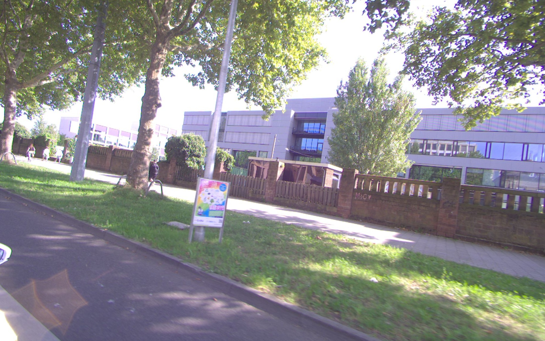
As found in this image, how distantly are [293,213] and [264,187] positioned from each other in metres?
4.37

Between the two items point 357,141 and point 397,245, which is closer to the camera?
point 397,245

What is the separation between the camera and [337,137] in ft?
83.4

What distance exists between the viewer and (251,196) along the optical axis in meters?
18.1

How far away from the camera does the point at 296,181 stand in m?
18.0

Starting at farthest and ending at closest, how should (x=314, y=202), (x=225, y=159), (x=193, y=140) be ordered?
(x=193, y=140), (x=225, y=159), (x=314, y=202)

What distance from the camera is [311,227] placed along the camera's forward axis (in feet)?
32.9

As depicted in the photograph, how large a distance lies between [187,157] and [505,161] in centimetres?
4206

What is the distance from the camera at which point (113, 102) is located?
26.1 meters

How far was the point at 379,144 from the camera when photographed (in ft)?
82.4

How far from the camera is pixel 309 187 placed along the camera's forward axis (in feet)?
52.6

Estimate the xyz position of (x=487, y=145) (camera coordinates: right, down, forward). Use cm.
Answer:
(3043, -441, 3989)

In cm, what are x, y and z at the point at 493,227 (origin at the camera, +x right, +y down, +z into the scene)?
(921, 198, 1172)

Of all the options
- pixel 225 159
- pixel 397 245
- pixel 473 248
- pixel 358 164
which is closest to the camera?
pixel 397 245

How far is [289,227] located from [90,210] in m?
5.58

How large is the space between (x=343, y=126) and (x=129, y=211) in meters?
24.6

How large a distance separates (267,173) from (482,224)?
12.0 metres

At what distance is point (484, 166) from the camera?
3963cm

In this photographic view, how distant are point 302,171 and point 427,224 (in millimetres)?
7592

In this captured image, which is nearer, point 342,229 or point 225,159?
point 342,229

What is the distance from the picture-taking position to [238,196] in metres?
18.7

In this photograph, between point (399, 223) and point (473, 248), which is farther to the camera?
point (399, 223)

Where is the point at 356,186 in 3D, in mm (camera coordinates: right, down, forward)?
(4517, 428, 15293)
